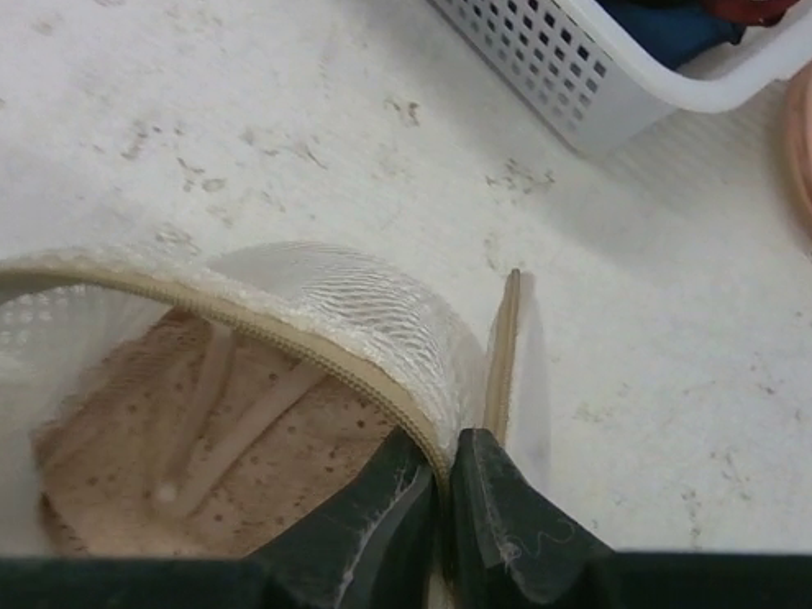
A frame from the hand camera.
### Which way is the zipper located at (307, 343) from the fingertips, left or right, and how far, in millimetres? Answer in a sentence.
The lateral move that lines the hand up with the zipper located at (307, 343) is 26 mm left.

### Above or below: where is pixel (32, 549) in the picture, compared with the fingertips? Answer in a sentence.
In the picture, pixel (32, 549) is below the fingertips.

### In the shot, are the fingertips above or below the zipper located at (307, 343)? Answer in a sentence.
In the shot, the fingertips are below the zipper located at (307, 343).

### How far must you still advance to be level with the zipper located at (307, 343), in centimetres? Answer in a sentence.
The zipper located at (307, 343) lies ahead of the gripper tips, along the gripper axis, by 0.8 cm.

